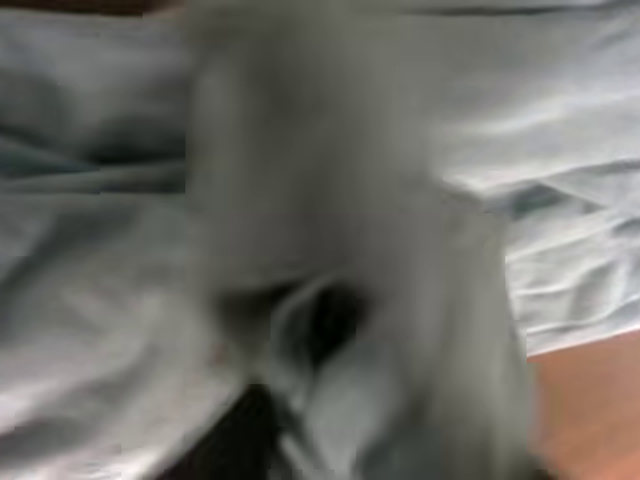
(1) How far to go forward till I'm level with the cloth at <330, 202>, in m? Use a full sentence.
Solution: In the gripper's forward direction, the gap from the tips to the cloth at <330, 202> measures 0.031 meters.
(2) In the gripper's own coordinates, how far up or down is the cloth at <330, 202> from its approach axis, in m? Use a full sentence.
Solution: For the arm to point straight at the cloth at <330, 202>, its up/down shift in the tool frame is 0.033 meters up.
